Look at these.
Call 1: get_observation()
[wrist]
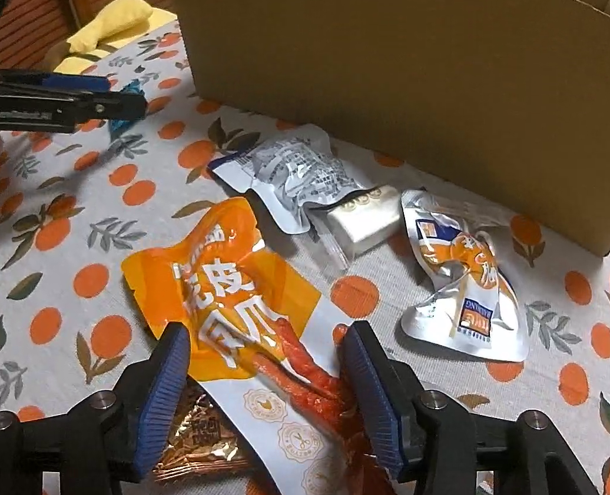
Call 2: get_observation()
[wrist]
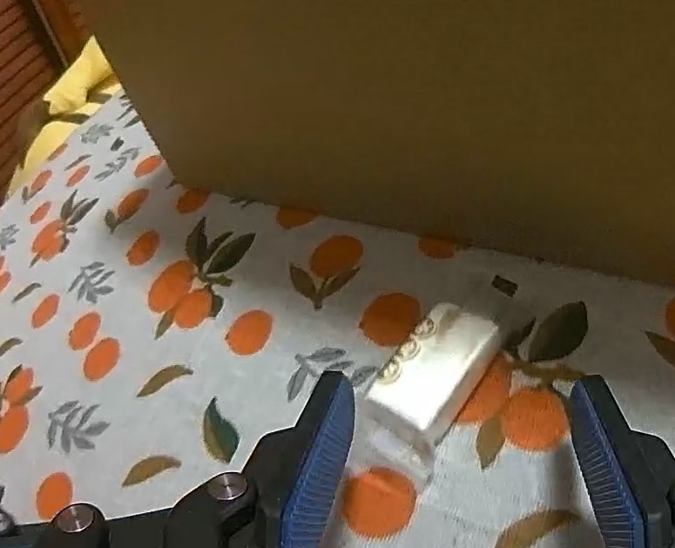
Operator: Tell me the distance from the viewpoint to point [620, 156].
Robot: Around 4.6 inches.
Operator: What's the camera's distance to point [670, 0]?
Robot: It's about 3.1 inches away.
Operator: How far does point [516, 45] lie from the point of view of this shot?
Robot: Estimated at 4.3 inches.
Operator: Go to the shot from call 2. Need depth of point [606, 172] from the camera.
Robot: About 4.9 inches from the camera.
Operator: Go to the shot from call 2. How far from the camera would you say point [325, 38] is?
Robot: Point [325, 38] sits about 5.5 inches away.
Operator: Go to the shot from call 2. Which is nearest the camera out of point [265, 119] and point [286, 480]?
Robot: Point [286, 480] is closest.
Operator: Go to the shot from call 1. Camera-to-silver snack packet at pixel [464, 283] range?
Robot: It's roughly 5.5 inches from the lens.
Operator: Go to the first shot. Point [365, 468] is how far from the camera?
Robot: I'd say 4.0 inches.
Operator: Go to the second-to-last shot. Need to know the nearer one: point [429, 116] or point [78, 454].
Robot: The nearer one is point [78, 454].
